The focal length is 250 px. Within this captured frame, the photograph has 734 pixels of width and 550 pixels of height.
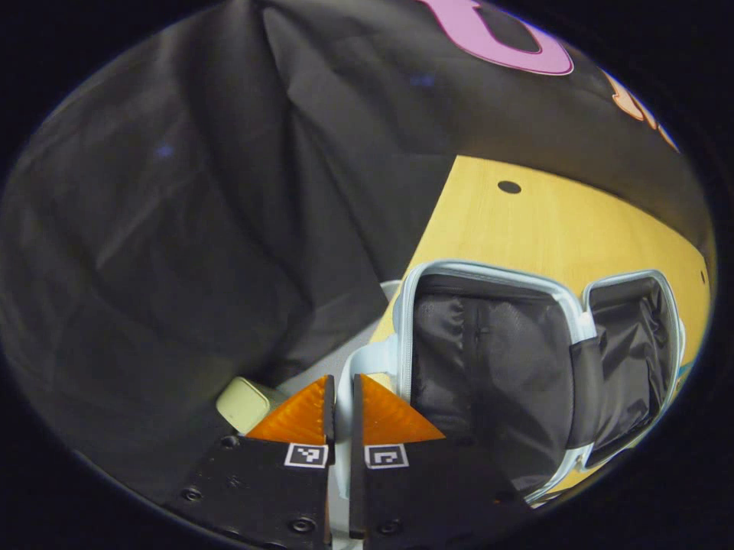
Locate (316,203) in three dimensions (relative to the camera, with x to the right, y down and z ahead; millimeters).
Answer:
(-139, -230, 653)

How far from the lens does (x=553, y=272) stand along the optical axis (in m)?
0.237

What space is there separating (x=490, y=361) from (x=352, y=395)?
117 mm

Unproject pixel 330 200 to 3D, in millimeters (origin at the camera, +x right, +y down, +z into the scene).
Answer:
(-102, -244, 669)

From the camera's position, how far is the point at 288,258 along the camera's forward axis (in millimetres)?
672

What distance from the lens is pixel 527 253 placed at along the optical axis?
26.1 centimetres

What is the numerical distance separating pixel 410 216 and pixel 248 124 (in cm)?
54.8

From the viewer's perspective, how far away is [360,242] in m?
0.777

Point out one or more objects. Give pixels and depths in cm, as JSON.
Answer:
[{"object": "pale yellow wooden table", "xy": [510, 229], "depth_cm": 29.0}, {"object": "black cloth booth wall", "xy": [180, 252], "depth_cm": 36.9}, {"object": "open light-blue suitcase", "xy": [495, 358], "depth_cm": 16.5}]

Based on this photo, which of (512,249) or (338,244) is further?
(338,244)

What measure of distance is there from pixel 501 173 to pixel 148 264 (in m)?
0.679

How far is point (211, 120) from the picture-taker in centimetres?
31.2

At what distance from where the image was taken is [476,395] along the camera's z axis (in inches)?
5.80

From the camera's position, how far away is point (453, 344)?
0.589 ft

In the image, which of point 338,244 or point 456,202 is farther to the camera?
point 338,244

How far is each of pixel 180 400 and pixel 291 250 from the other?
23.43 inches

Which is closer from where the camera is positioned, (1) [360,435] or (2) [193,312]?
(1) [360,435]

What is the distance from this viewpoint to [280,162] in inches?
20.51
